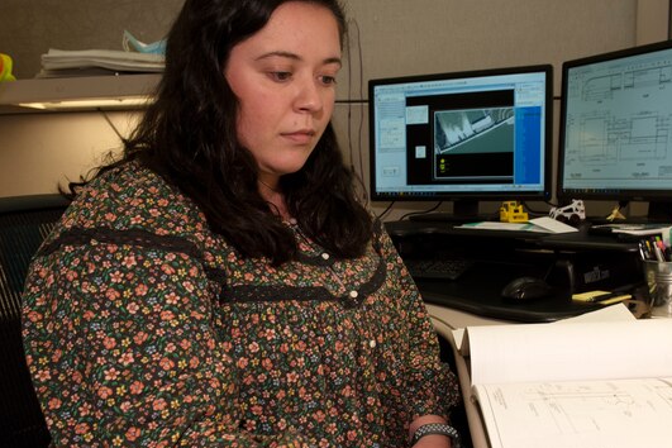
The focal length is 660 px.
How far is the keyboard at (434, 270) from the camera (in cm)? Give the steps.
Endpoints: (406, 263), (471, 264)
Real size: about 13.6 cm
Size in pixels = sqrt((471 - 406)^2 + (264 - 263)^2) = 65 px
Distance from the camera = focal length * real size / size in pixels = 660 * 13.6 / 65 = 138.1 cm
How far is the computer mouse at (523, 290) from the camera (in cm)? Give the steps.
Endpoints: (502, 289), (552, 289)
Real size: about 8.1 cm
Size in pixels = 552 - 502 = 50 px
Distance from the camera = focal length * real size / size in pixels = 660 * 8.1 / 50 = 106.9 cm
